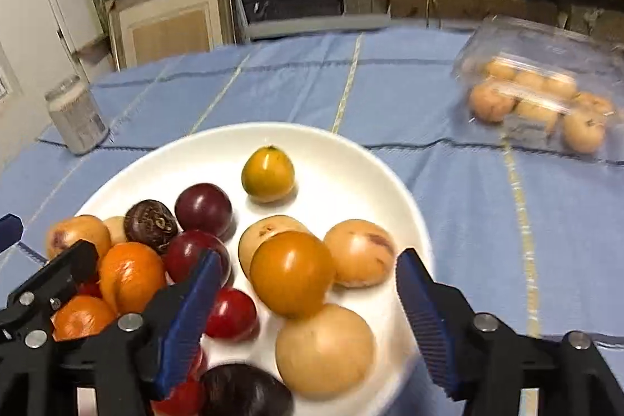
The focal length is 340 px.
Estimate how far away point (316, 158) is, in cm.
24.5
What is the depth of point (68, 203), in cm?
30.5
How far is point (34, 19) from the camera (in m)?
0.945
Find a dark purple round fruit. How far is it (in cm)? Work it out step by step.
Pixel: (202, 206)
Opposite edges: (175, 201), (232, 214)
Apparent size = sqrt((232 - 175)**2 + (214 - 201)**2) = 58 px
Physical size ~ 3.8 cm
Depth = focal length * physical size / apparent size = 340 * 3.8 / 58 = 22.3 cm
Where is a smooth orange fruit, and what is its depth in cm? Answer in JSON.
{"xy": [132, 269], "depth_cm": 16.4}
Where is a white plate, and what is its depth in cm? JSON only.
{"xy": [341, 181], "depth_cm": 23.0}
